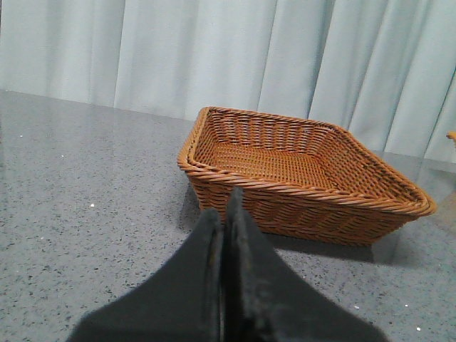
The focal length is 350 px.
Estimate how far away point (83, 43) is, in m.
0.742
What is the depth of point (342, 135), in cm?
55.6
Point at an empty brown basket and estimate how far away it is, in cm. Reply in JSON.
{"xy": [299, 174], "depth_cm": 50.4}
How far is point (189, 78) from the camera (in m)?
0.766
